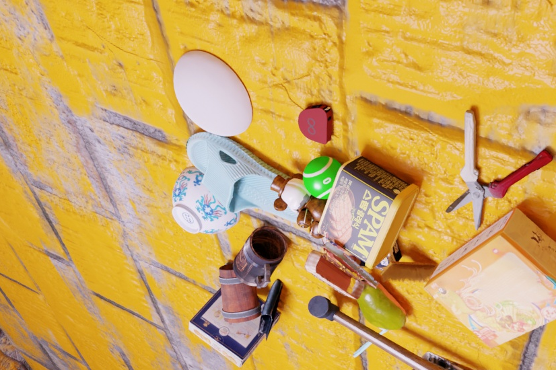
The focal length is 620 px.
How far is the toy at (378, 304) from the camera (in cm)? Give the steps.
Opposite edges: (364, 286), (403, 326)
True size ≈ 10.0 cm
Apparent size = √((403 - 364)² + (326 - 286)²) = 56 px
Depth = focal length · true size / apparent size = 620 · 10.0 / 56 = 110.7 cm
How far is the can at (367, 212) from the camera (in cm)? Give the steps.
Opposite edges: (386, 171), (344, 248)
True size ≈ 13.1 cm
Apparent size = √((386 - 344)² + (248 - 171)²) = 88 px
Depth = focal length · true size / apparent size = 620 · 13.1 / 88 = 92.3 cm
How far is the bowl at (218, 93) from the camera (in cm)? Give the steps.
Opposite edges: (181, 56), (244, 131)
True size ≈ 15.8 cm
Apparent size = √((244 - 181)² + (131 - 56)²) = 98 px
Depth = focal length · true size / apparent size = 620 · 15.8 / 98 = 100.0 cm
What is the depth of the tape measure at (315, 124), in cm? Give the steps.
Opposite edges: (322, 104), (322, 144)
True size ≈ 5.9 cm
Apparent size = 144 - 104 = 40 px
Depth = focal length · true size / apparent size = 620 · 5.9 / 40 = 91.5 cm
